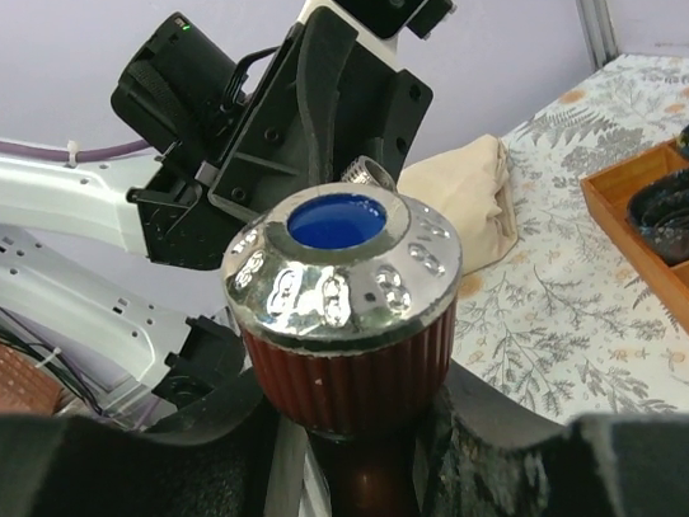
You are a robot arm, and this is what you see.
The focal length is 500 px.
From the viewpoint of this photo, the red-brown faucet at column 342, row 342 is 6.4 centimeters away.
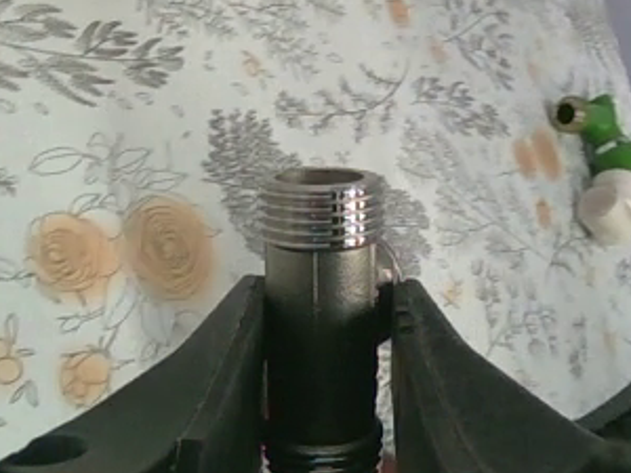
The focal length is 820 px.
From the viewpoint of this photo, the short dark threaded fitting at column 318, row 377 is 12.6 centimeters away.
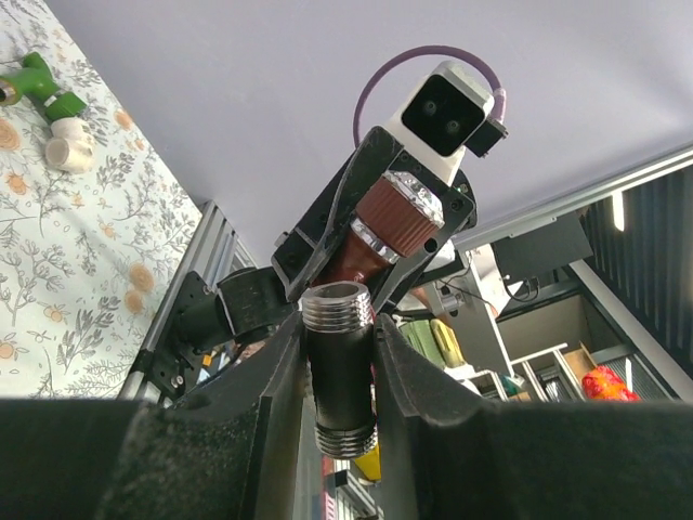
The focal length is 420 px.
From the viewpoint of this photo, the surface at column 292, row 101 is 69.8 centimeters away.
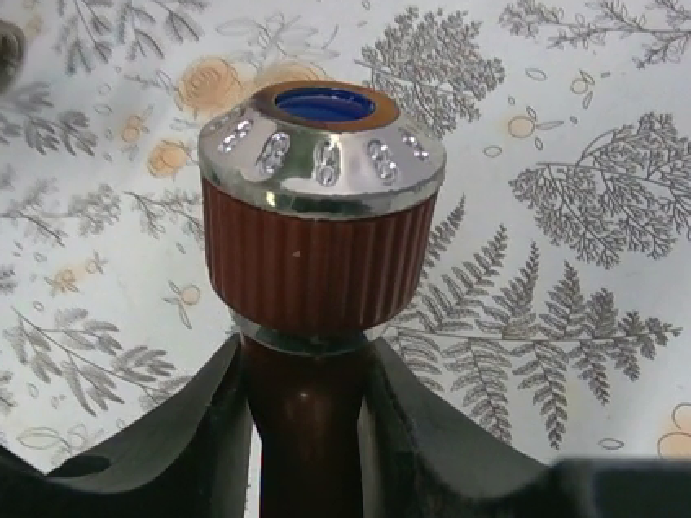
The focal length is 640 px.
From the viewpoint of this photo, the surface at column 326, row 378 is 10.9 centimeters away.
